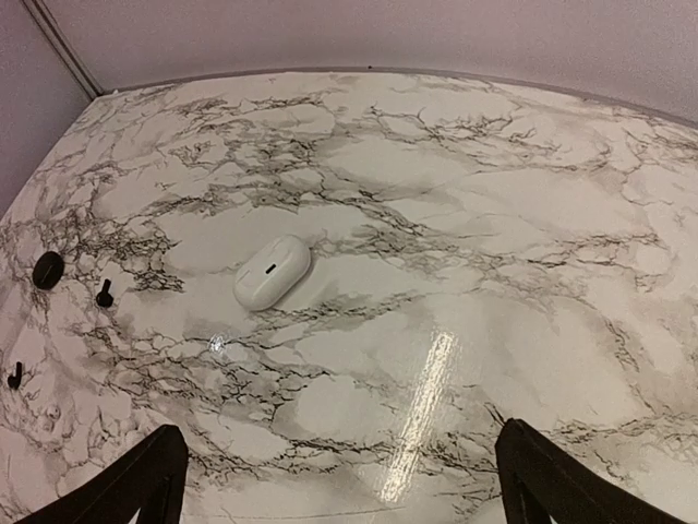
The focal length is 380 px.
The distance from the camera to the point at x=456, y=150 comes out to 320 mm.
The distance from the camera to the point at x=381, y=382 comes out to 232 mm.
The distance from the camera to the point at x=226, y=321 comes out to 281 mm.
The distance from the camera to the point at x=36, y=110 comes out to 573 mm.
The distance from the camera to the point at x=27, y=141 comes out to 573 mm.
The distance from the camera to the point at x=57, y=433 comes out to 257 mm.
